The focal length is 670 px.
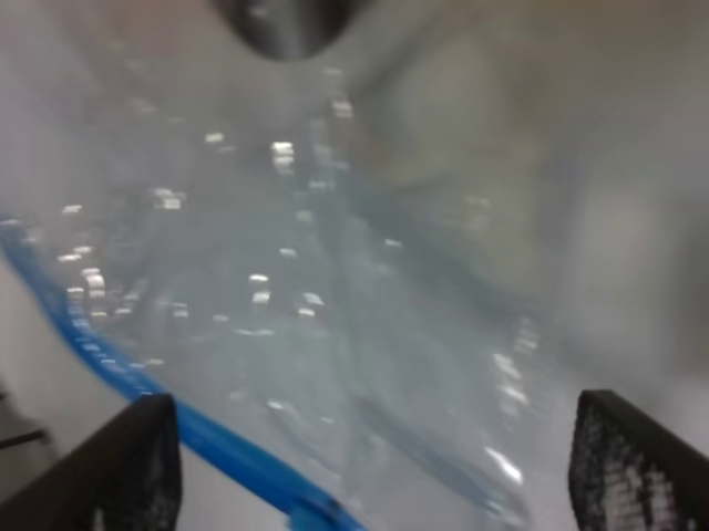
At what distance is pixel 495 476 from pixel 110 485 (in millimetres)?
99

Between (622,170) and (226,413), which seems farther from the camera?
(226,413)

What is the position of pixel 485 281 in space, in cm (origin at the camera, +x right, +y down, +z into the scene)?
(3.0, 0.4, 15.7)

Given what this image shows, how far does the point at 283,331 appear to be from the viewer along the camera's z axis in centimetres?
22.1

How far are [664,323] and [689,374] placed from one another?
0.010 m

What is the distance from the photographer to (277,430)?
0.748 ft

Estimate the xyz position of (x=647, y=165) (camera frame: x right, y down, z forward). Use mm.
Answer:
(55, -19, 129)

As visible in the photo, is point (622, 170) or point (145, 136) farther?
point (145, 136)

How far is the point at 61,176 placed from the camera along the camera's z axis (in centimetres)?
33.6

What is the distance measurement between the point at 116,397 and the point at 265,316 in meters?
0.128

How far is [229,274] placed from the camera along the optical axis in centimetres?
24.0

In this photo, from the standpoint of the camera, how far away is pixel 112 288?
308 mm

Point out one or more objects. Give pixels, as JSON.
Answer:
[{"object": "strip", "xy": [134, 377]}, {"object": "bag", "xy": [366, 254]}]

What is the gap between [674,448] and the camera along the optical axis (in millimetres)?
95

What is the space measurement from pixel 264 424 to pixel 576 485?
0.136m

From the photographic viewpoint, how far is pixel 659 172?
0.417 feet

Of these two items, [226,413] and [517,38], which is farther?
[226,413]

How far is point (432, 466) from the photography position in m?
0.175
